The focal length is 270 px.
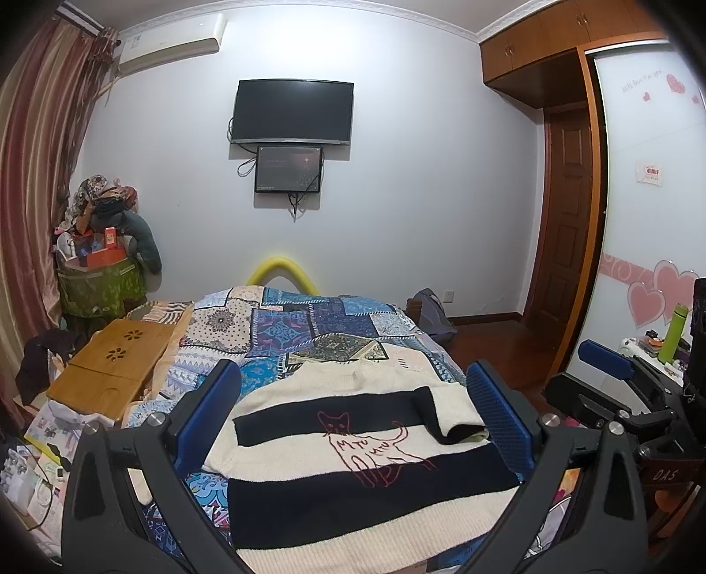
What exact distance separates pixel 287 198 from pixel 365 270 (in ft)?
2.32

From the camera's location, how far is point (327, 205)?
1.68 m

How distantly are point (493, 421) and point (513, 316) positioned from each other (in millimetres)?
2722

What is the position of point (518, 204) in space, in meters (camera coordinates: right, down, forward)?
(1.439, -0.705, 1.986)

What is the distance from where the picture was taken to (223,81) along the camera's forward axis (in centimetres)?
125.1

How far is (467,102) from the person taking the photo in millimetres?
1621

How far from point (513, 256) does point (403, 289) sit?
1123 millimetres

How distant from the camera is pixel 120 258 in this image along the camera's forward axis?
1194 mm

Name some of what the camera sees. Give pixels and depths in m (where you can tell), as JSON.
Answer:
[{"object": "dark television", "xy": [292, 113], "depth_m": 1.379}, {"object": "yellow foam tube", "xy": [279, 262], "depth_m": 1.690}, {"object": "striped sweater", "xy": [353, 481], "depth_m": 0.274}, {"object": "bamboo lap desk", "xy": [110, 367]}, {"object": "patchwork quilt", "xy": [305, 327], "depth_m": 0.879}, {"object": "smaller screen", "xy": [289, 170], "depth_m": 1.484}]

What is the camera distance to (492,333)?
6.750ft

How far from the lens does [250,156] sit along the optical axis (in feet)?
4.84

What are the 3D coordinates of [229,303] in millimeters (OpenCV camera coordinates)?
(-445, 65, 902)

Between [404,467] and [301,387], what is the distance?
0.26 m

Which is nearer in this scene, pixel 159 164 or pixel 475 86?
pixel 159 164

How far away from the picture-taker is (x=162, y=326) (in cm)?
82.1

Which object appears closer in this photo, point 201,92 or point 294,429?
point 294,429

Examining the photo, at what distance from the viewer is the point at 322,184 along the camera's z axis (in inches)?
64.11
